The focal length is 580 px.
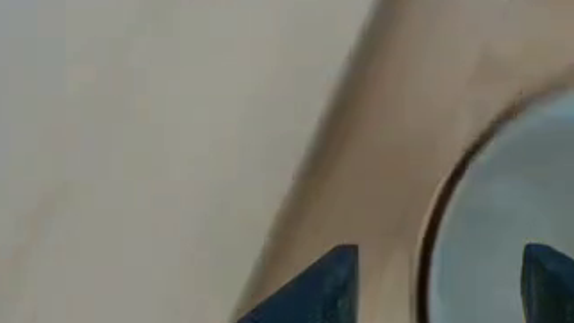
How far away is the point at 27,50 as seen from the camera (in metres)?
0.197

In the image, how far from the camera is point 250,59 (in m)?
0.185

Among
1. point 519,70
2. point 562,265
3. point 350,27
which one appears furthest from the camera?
point 519,70

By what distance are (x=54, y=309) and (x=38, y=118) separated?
60 mm

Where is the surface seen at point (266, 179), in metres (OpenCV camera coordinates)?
(-0.006, 0.006, 0.184)

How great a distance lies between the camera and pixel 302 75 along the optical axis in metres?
0.183

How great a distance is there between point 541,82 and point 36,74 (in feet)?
0.575

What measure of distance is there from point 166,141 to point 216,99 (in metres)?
0.021

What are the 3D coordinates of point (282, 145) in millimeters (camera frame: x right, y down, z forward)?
(-1, -5, 183)

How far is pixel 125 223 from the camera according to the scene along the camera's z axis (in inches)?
7.51

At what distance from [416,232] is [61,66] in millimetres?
134

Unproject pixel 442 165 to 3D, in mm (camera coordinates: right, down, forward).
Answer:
(60, 1, 215)

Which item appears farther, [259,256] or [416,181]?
[416,181]

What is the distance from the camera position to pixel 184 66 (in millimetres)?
188

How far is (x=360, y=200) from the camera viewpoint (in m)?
0.220

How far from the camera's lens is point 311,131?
0.596 feet

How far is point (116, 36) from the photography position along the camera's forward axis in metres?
0.192

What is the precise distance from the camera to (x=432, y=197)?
21.6 cm

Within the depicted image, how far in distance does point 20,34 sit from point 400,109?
0.129 meters

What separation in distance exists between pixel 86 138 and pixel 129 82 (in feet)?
0.072

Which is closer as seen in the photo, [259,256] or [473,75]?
[259,256]

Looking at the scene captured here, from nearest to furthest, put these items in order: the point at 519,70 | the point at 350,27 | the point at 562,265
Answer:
the point at 562,265
the point at 350,27
the point at 519,70

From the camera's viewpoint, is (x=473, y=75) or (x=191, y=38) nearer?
(x=191, y=38)
